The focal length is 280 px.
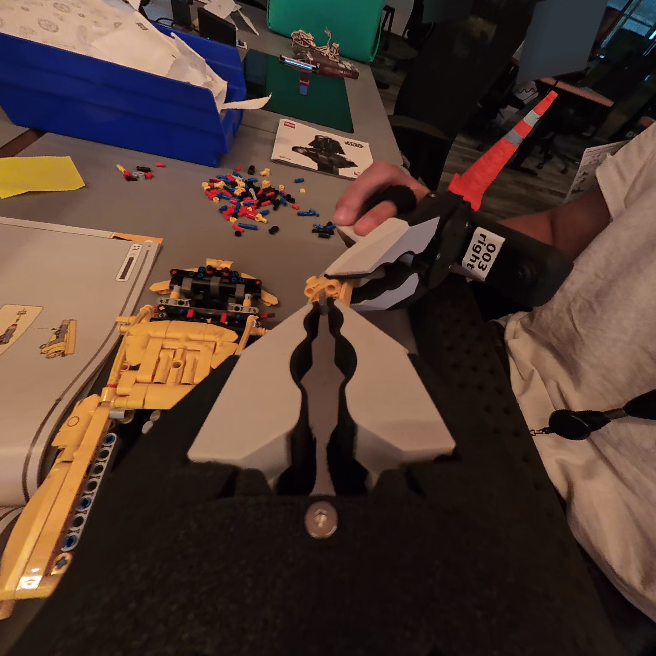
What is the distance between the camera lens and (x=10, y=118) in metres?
0.367

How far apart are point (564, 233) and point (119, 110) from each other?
0.599m

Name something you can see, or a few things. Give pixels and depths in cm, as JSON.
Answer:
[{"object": "grey bench", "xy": [106, 205], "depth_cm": 32.9}]

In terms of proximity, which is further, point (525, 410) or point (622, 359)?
point (525, 410)

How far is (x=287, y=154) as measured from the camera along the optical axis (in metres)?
0.493

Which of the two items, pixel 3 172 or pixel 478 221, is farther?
pixel 3 172

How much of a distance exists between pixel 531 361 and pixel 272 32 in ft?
4.480

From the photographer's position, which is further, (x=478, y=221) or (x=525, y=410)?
(x=525, y=410)

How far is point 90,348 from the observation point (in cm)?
22.6

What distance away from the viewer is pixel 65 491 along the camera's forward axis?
14.4 cm

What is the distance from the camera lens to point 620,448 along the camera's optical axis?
0.865ft

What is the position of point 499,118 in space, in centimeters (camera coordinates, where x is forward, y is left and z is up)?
(323.1, -201.5, 245.7)

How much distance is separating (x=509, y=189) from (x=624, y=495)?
308.4cm

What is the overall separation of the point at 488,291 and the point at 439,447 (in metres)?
0.471

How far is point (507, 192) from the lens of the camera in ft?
8.300

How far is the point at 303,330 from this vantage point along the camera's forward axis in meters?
0.107

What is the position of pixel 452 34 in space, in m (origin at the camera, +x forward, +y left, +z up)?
(0.958, -0.435, 1.022)

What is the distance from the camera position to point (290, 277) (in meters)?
0.332
